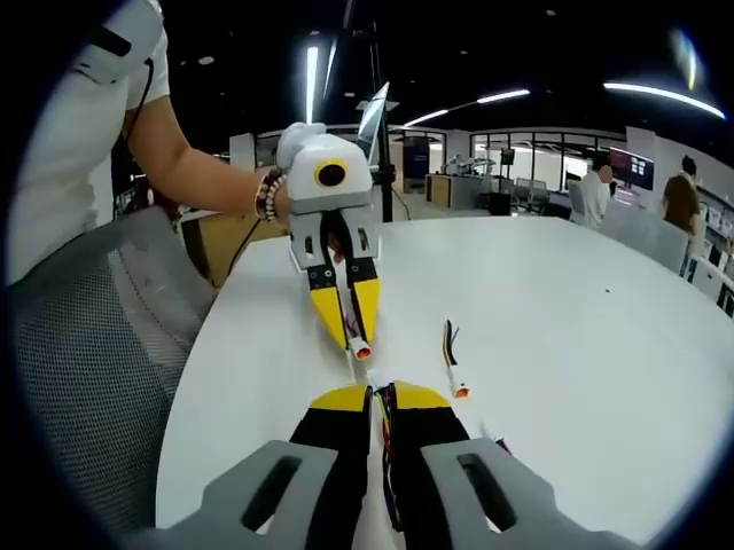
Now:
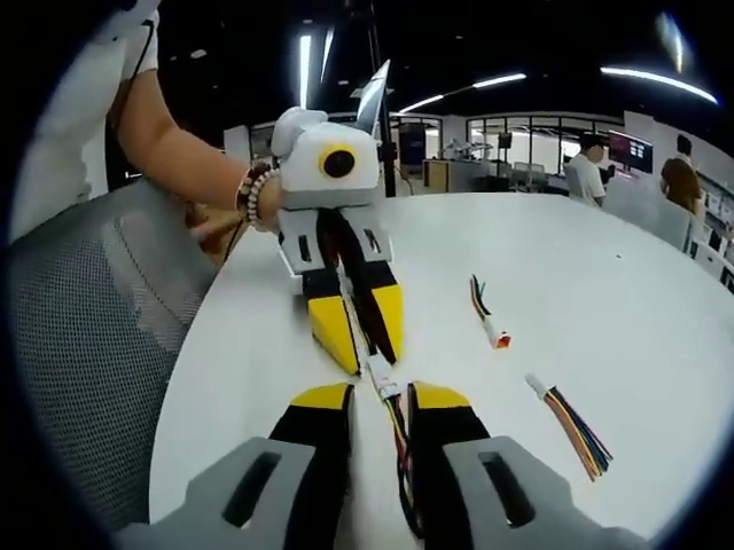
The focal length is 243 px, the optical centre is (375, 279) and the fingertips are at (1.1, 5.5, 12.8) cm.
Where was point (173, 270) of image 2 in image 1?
[175, 298]
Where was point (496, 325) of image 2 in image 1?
[457, 377]
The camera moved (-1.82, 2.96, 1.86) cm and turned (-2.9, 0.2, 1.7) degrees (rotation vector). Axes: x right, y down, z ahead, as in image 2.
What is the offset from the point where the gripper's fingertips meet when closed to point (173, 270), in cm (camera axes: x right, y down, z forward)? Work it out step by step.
Same point in image 1: (175, 298)
Lens distortion: too large to triangulate
Estimated depth ≈ 20.7 cm
Right of the camera ≈ -23.0 cm
Down from the camera ≈ -1.0 cm
From the fingertips = (right, down, depth) - fingertips = (-23.0, -1.0, 20.7) - (1.1, 5.5, 12.8) = (-24.1, -6.5, 7.9) cm
Would the fingertips close on that exact spot? no
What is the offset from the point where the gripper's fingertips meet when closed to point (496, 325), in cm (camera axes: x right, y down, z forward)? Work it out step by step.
Same point in image 1: (457, 377)
Lens distortion: small
Without the rotation = (457, 377) rotated by (2.9, -0.2, -1.7) degrees = (457, 360)
Parallax in x = 457 - 496 = -39 px
Pixels from centre = 457 - 375 = 82 px
Depth = (focal length * move right - pixels from centre * move ahead) / parallax = (243 * (-1.82) - 82 * 1.86) / (-39) = (-442.26 - 152.52) / (-39) = -594.78 / (-39) = 15.3 cm
Right of the camera ≈ 8.4 cm
Down from the camera ≈ 3.2 cm
From the fingertips = (right, down, depth) - fingertips = (8.4, 3.2, 15.3) - (1.1, 5.5, 12.8) = (7.3, -2.3, 2.5) cm
Would the fingertips close on that exact spot? no
